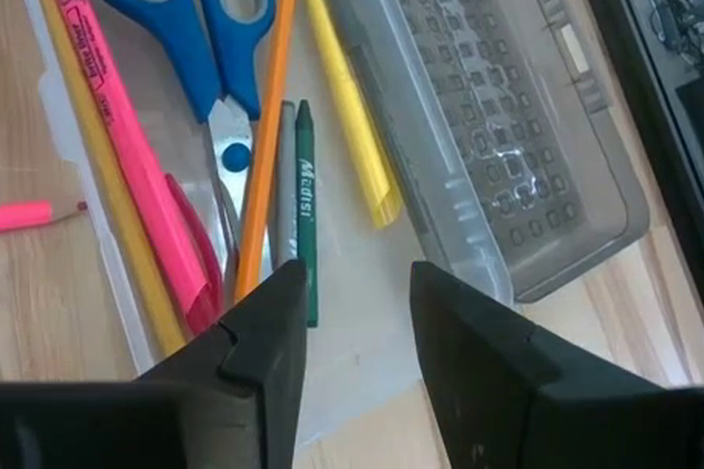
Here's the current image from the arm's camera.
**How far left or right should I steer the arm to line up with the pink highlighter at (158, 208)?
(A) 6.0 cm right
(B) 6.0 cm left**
B

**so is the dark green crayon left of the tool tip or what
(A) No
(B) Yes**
B

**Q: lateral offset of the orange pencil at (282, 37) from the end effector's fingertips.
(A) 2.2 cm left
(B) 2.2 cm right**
A

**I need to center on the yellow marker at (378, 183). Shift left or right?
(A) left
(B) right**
B

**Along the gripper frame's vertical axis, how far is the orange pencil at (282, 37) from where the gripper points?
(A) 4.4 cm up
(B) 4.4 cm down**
A

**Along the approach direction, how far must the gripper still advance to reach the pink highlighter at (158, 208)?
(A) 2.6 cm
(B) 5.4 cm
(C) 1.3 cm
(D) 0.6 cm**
B

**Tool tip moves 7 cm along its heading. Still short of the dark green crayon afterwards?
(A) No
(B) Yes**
B

